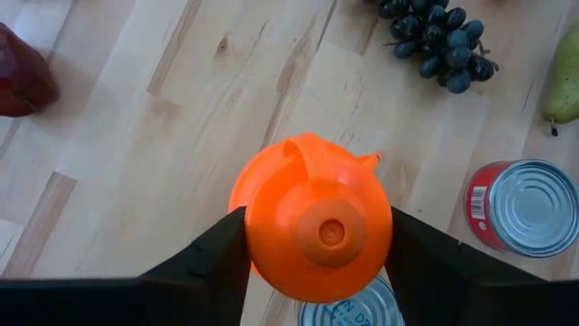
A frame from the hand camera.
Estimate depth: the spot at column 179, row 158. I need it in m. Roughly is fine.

I'd estimate 0.26 m.

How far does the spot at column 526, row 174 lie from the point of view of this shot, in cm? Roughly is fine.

Close to 25 cm.

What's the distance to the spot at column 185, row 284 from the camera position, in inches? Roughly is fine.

The camera is 2 in from the spot at column 185, row 284.

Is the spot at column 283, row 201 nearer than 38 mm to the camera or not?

No.

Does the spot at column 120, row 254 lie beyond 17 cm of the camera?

Yes.

